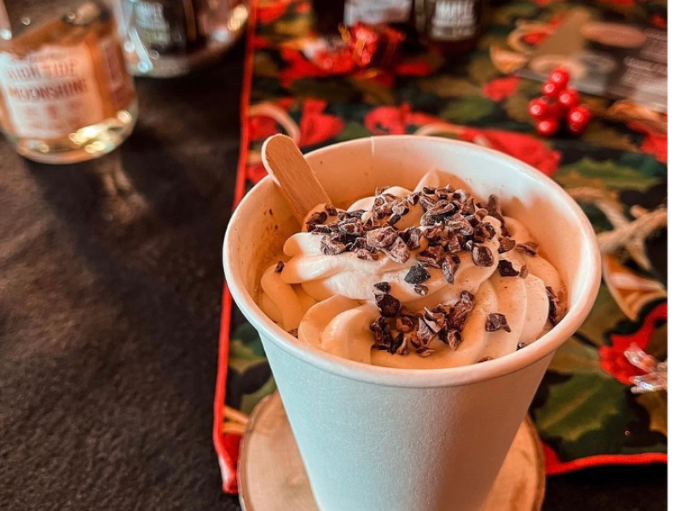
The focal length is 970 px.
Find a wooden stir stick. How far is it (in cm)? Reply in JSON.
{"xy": [292, 175], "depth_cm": 25.5}
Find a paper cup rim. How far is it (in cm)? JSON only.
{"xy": [427, 375], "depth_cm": 20.8}
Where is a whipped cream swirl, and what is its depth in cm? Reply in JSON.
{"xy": [413, 281], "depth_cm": 23.0}
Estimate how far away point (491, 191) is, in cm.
26.6
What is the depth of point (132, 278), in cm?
34.6
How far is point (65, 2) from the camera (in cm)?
37.6
